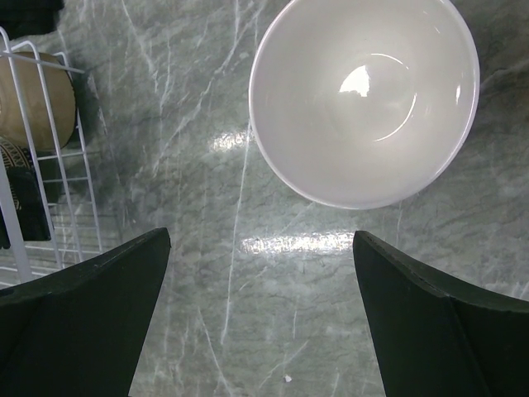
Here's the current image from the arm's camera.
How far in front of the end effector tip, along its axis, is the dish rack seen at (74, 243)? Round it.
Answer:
Roughly 16 centimetres
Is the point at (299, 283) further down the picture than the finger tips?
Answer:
Yes
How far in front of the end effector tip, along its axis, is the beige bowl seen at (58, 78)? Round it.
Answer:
Roughly 23 centimetres
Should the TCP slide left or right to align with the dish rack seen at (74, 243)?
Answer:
Left
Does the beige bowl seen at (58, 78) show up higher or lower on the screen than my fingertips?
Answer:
Higher
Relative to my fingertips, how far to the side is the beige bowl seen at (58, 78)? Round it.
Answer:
Left 22 centimetres
